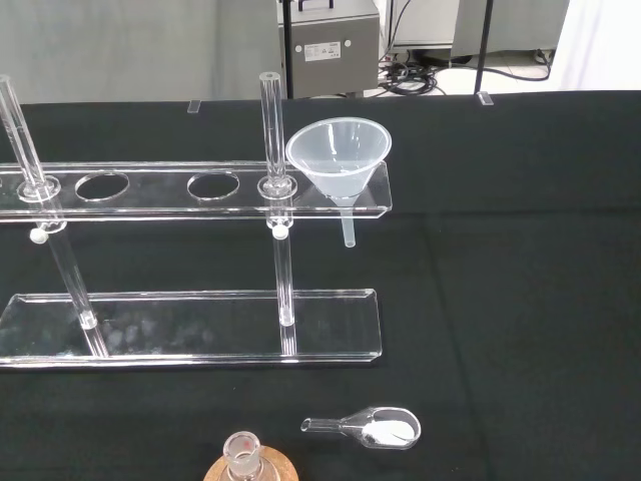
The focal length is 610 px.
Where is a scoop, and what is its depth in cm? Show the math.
Location: (373, 430)
Edges: (302, 424), (421, 428)
Size in pixels = √((421 - 302)² + (428 - 424)²) = 119 px
True size ≈ 10.8 cm
Depth = focal length · true size / size in pixels = 610 · 10.8 / 119 = 55.4 cm
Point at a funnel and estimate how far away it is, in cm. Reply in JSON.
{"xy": [339, 160], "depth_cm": 55.3}
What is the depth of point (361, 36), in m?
2.037
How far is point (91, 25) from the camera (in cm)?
177.0
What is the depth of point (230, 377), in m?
0.607
